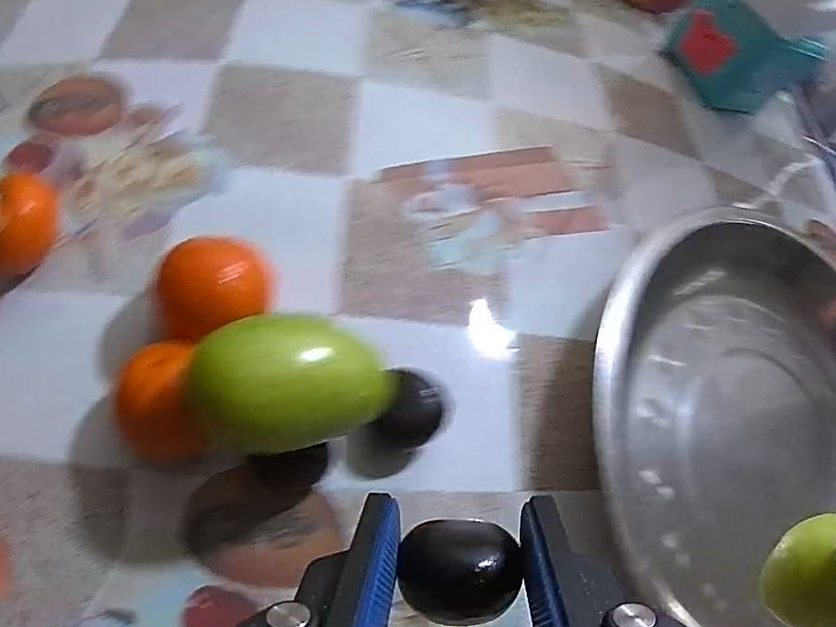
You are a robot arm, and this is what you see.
(1) Depth reading at the teal box (inches)?
Solution: 12
(2) Along the viewing direction, how far away is the dark round fruit located at <461, 571> (inches)?
Solution: 4
